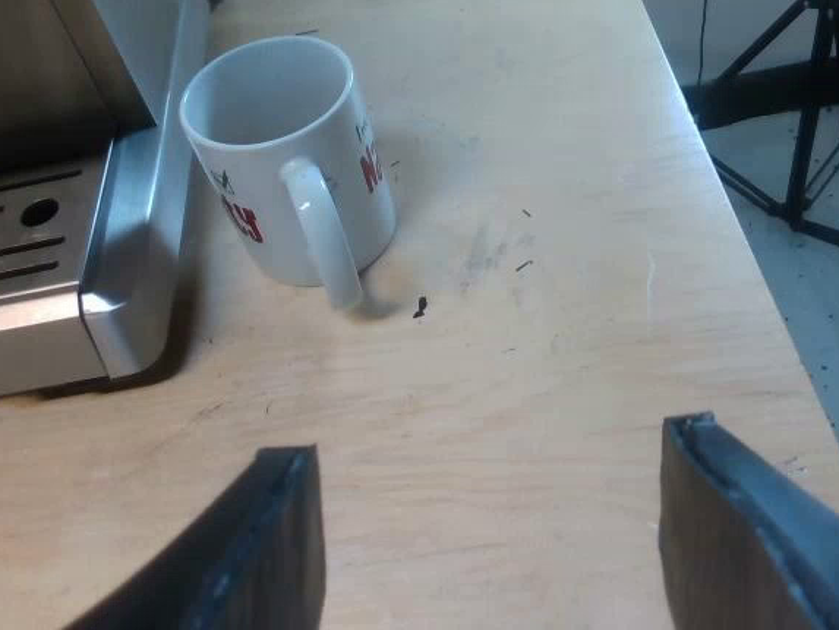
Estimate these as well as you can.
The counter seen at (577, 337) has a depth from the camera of 16.5 in.
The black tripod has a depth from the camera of 43.2 in.
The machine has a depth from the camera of 15.9 in.
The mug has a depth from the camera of 15.6 in.
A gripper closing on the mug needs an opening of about 3.0 in.
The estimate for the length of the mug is 5.5 in.
